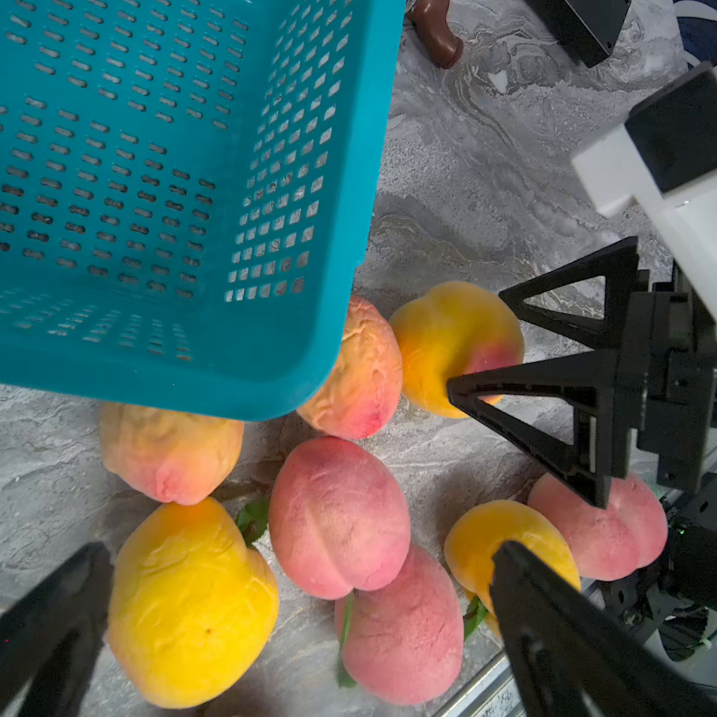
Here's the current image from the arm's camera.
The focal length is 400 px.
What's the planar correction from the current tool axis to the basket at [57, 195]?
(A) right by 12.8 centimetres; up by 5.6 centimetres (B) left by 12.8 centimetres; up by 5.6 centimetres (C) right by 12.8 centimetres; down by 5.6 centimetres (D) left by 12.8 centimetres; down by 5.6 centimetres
B

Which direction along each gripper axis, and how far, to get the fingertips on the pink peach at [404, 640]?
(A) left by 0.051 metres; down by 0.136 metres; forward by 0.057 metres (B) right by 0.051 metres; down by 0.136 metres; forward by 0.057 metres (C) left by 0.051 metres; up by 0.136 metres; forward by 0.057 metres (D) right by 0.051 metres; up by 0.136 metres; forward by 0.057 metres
B

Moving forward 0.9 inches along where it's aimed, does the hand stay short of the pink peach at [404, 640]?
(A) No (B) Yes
B

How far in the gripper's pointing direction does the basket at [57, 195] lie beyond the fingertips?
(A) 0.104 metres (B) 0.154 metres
B

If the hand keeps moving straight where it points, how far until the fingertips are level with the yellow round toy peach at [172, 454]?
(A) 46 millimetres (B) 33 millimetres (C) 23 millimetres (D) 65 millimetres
D

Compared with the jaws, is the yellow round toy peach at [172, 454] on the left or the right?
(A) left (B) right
A

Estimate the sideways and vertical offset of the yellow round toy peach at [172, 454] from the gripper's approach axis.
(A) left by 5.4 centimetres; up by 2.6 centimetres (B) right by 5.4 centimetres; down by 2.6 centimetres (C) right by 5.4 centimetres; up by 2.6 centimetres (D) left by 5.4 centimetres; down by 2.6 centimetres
D

